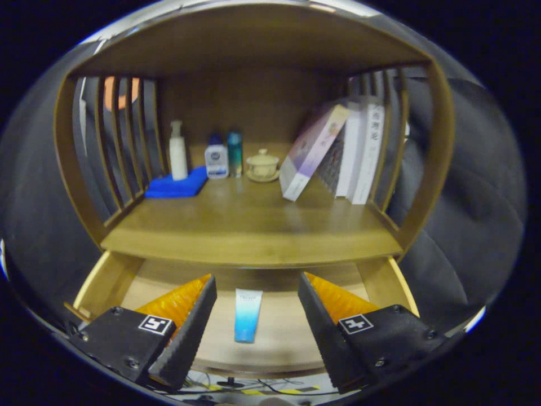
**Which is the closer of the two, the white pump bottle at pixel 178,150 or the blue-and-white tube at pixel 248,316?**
The blue-and-white tube

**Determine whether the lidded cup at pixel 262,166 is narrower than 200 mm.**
Yes

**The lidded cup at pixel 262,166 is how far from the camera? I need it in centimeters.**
43.3 cm

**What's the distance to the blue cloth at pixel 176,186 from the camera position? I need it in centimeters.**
39.9 cm

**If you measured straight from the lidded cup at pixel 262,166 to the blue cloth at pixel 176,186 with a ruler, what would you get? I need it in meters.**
0.216 m

